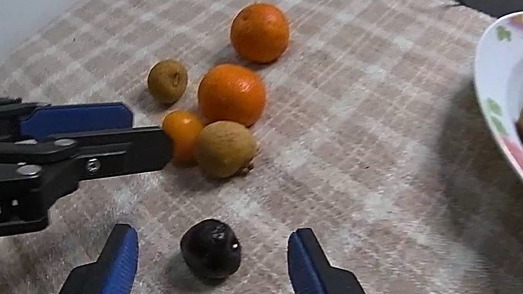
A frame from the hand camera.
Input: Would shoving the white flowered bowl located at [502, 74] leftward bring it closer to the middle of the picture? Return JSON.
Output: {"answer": "yes"}
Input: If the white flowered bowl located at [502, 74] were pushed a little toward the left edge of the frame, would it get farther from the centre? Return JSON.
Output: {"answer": "no"}
